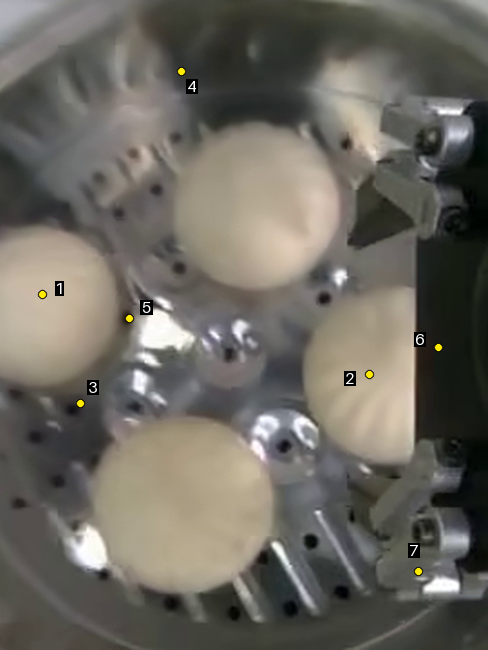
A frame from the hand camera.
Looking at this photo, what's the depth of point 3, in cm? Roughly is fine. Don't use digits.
Twenty-nine centimetres.
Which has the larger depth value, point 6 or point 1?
Point 1.
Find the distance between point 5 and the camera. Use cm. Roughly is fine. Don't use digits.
Thirty centimetres.
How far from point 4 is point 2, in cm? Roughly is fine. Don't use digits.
Sixteen centimetres.
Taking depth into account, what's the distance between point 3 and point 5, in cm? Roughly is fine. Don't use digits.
Five centimetres.
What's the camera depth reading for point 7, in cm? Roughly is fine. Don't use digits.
Fifteen centimetres.
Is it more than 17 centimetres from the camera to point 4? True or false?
True.
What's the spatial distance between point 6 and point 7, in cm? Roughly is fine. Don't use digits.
Six centimetres.
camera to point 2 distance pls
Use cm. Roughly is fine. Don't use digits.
Twenty-six centimetres.
